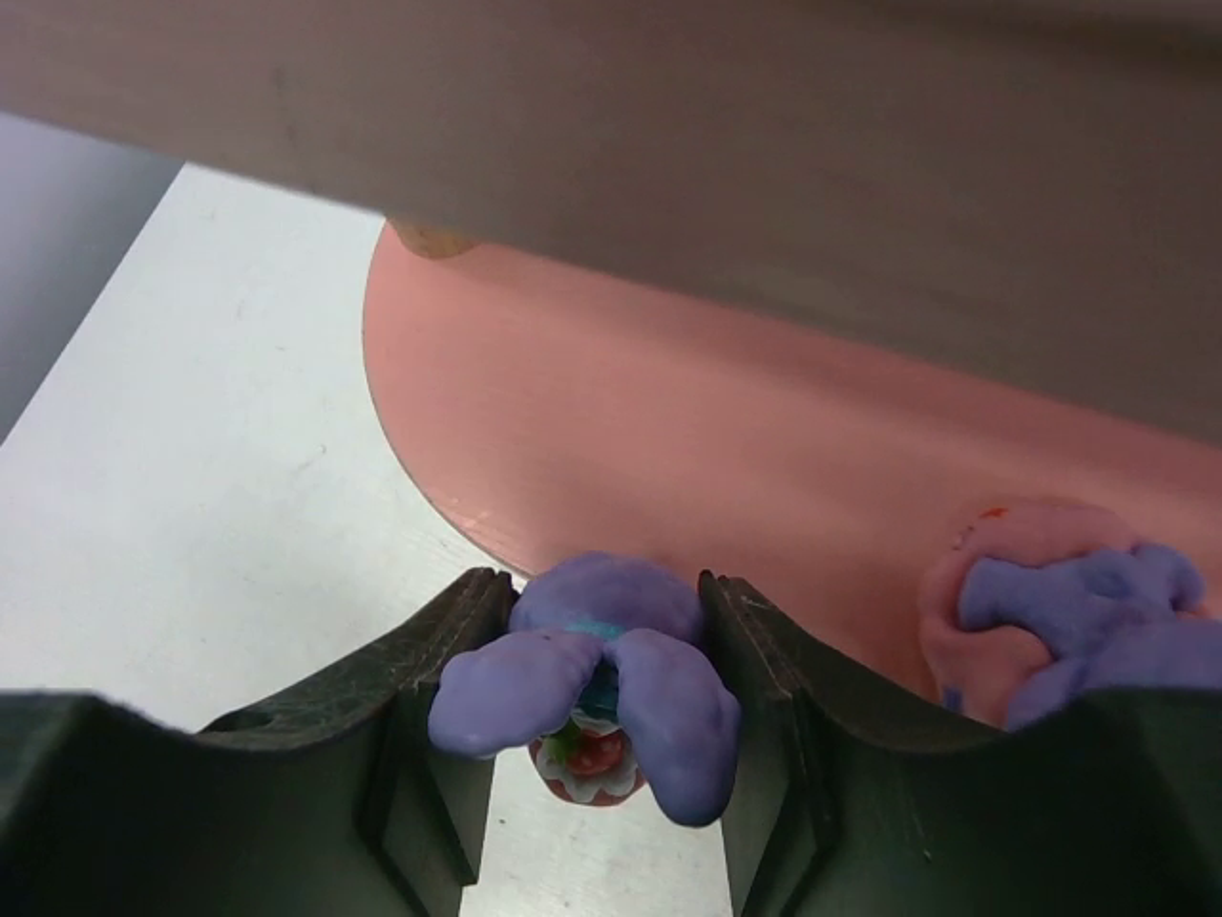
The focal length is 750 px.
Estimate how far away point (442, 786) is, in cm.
8.8
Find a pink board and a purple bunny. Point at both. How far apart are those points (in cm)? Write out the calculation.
Pink board: pixel (569, 409), depth: about 18.8 cm
Purple bunny: pixel (596, 744), depth: about 13.2 cm
Gap in the image plane: about 6.3 cm
Depth gap = 18.8 - 13.2 = 5.6 cm
Total distance = sqrt(gap in the image plane^2 + depth gap^2) = sqrt(6.3^2 + 5.6^2) = 8.4 cm
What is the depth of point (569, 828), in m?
0.334
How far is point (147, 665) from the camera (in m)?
0.382
